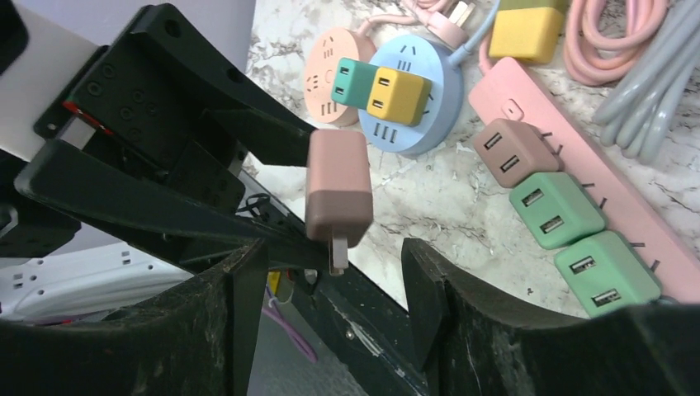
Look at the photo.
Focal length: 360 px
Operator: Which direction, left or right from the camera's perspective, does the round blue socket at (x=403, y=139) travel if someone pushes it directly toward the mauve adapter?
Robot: Right
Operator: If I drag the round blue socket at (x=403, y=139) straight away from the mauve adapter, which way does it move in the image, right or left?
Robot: Left
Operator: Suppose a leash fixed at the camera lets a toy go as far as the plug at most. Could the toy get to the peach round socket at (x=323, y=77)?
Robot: No
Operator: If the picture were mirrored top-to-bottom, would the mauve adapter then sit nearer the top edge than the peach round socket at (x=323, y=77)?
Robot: Yes
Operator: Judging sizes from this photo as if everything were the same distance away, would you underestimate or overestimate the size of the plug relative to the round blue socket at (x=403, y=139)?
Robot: Overestimate
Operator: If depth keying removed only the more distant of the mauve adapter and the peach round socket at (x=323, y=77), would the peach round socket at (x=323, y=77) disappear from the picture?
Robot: Yes
